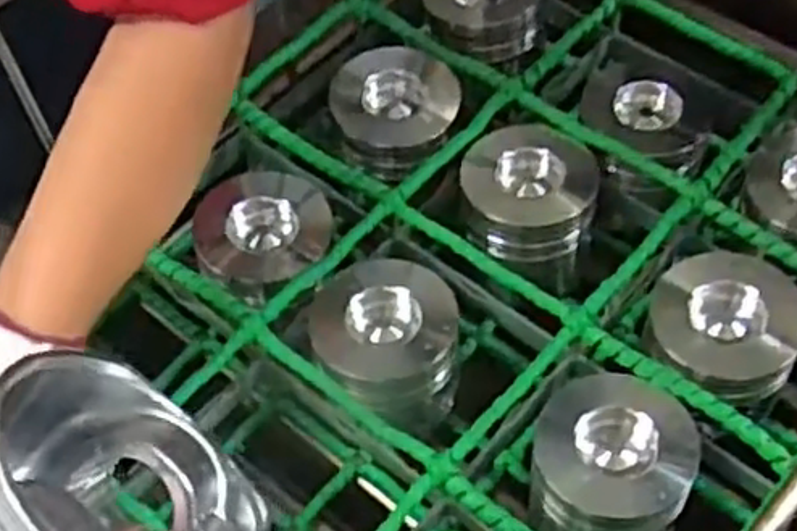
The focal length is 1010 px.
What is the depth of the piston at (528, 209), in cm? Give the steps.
Edges: (539, 124), (541, 285)
Actual size ≈ 11.3 cm
Size in pixels = √((541 − 539)² + (285 − 124)²) = 161 px
Depth = focal length × actual size / size in pixels = 1010 × 11.3 / 161 = 70.9 cm
